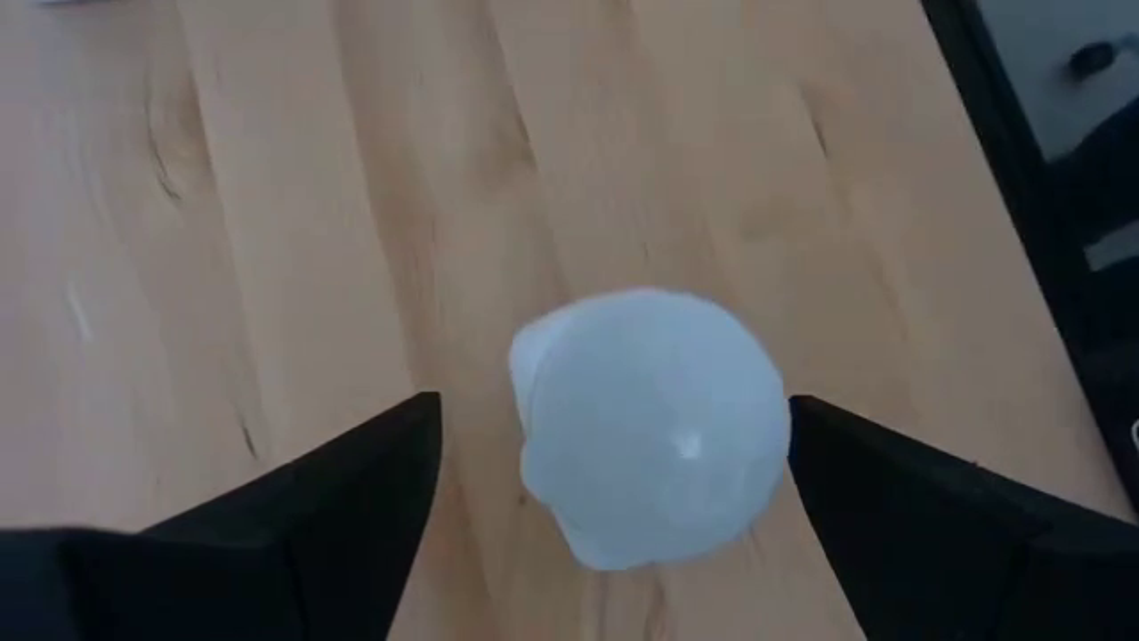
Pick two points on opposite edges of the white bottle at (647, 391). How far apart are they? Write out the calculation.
True size: about 4.3 cm
Edge pixels: (633, 289), (672, 560)
Size in pixels = sqrt((672 - 633)^2 + (560 - 289)^2) = 274 px
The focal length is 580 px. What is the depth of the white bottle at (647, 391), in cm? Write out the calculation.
Depth = focal length * true size / size in pixels = 580 * 4.3 / 274 = 9.1 cm
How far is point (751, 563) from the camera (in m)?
0.163
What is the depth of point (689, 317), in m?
0.090
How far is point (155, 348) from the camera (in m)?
0.156
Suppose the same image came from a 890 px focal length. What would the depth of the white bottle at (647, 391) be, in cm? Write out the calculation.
Depth = focal length * true size / size in pixels = 890 * 4.3 / 274 = 14.0 cm
